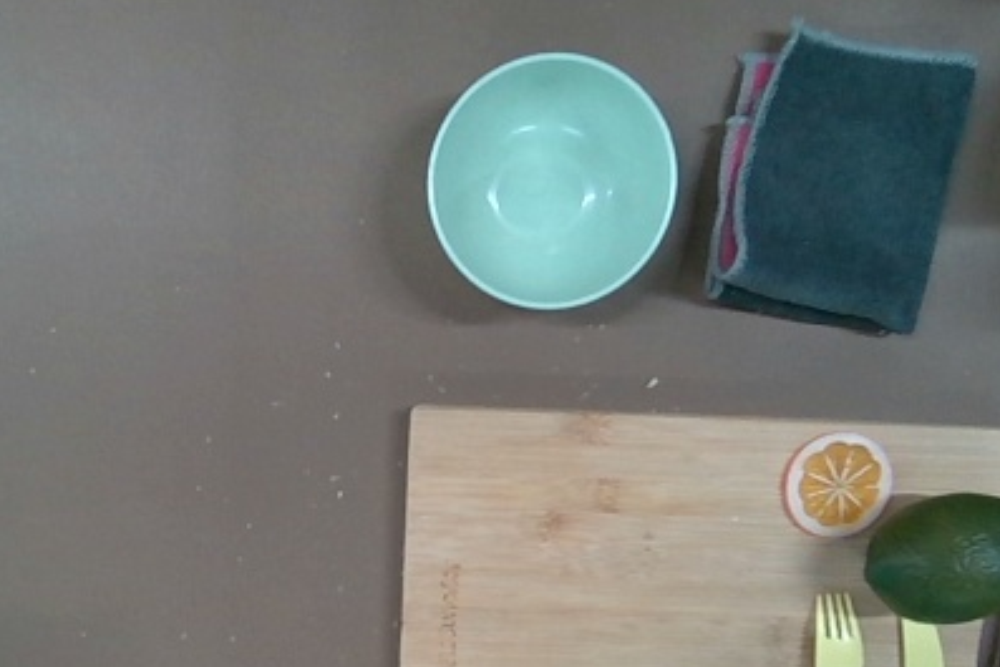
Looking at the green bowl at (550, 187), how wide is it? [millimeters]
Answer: In reality, the green bowl at (550, 187) is 118 mm wide.
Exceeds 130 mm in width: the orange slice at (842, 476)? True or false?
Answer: False.
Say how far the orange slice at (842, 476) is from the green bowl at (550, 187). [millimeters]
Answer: The estimated distance from the green bowl at (550, 187) to the orange slice at (842, 476) is 221 mm.
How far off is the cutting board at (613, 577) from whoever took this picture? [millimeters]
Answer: Measured from the camera, the cutting board at (613, 577) is 544 mm away.
